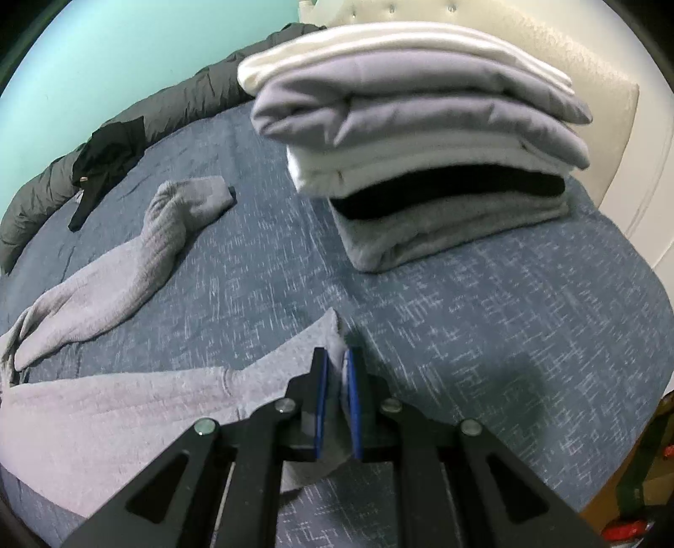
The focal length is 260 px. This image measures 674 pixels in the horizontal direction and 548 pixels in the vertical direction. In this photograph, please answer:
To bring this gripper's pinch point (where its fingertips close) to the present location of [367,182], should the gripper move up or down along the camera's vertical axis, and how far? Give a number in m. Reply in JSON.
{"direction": "up", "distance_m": 0.098}

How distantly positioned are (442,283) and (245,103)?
0.864 m

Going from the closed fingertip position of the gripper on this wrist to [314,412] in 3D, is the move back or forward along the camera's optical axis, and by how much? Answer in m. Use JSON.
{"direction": "back", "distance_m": 0.051}

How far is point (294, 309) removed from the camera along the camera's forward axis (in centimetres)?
19.3

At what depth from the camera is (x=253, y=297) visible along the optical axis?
0.209 meters

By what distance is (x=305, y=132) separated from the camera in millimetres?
100

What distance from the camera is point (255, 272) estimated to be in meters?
0.225

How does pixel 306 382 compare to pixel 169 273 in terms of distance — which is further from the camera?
pixel 169 273

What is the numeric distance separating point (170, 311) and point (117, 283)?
13.0 cm

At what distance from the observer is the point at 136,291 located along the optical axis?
23.0 centimetres

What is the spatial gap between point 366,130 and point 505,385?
165 mm

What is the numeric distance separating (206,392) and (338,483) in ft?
0.359

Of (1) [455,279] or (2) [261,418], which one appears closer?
(2) [261,418]

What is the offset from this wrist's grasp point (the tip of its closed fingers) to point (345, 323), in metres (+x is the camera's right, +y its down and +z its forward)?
(0.005, -0.013, 0.047)

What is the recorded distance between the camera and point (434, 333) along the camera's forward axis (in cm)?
16.1

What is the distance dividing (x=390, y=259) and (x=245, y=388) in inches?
5.66

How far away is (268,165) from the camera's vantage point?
1.192 ft

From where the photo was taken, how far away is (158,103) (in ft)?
1.832

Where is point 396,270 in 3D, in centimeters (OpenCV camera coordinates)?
(4.8, -1.5, 20.2)

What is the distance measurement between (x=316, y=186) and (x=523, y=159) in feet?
0.508

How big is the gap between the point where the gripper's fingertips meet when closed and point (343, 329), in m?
0.046

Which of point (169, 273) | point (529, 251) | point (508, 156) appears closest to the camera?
point (508, 156)

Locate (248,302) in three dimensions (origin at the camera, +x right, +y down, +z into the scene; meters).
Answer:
(-0.073, 0.011, 0.206)

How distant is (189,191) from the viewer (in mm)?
274

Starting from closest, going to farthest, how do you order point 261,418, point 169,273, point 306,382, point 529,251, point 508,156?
point 261,418
point 306,382
point 508,156
point 529,251
point 169,273

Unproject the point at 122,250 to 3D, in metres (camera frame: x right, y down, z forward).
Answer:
(-0.325, -0.059, 0.291)
